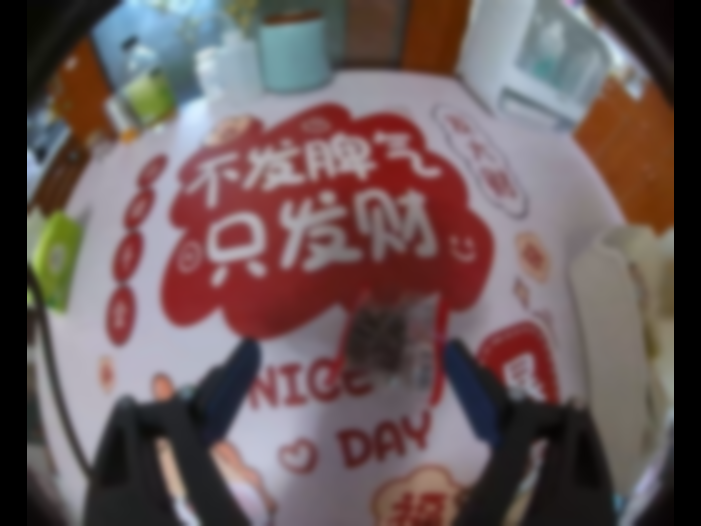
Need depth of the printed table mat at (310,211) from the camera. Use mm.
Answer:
approximately 217 millimeters
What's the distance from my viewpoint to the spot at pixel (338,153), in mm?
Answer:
approximately 248 millimeters
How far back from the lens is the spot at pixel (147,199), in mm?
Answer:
approximately 222 millimeters
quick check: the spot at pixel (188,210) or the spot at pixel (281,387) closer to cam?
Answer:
the spot at pixel (281,387)
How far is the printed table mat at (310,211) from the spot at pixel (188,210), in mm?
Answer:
approximately 133 millimeters
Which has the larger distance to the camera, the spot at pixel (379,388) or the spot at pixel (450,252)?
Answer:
the spot at pixel (450,252)
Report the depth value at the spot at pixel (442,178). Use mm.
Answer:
approximately 241 millimeters
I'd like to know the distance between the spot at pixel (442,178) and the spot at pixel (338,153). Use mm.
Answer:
approximately 116 millimeters
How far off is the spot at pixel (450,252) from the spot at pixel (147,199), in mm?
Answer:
approximately 346 millimeters
